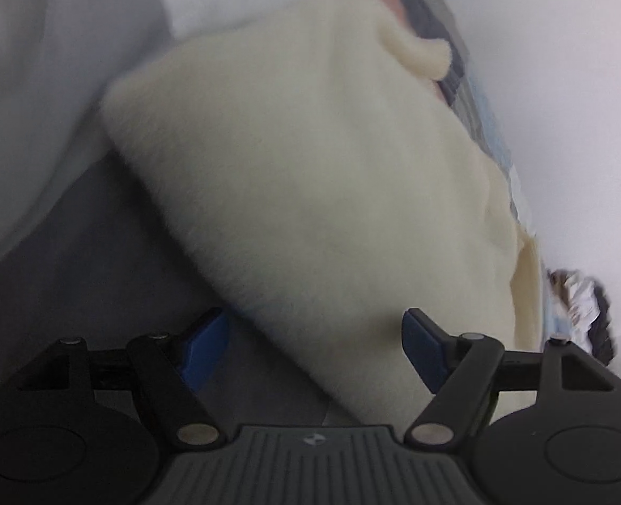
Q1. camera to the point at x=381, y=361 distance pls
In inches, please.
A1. 6.5 in or so.

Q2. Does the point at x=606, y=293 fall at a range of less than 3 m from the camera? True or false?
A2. True.

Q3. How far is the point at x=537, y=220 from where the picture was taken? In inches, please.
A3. Approximately 52.2 in.

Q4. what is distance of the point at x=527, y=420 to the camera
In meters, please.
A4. About 0.060 m from the camera.

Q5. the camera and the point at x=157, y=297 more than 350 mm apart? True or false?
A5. False.

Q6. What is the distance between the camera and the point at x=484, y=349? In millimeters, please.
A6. 96 mm from the camera.

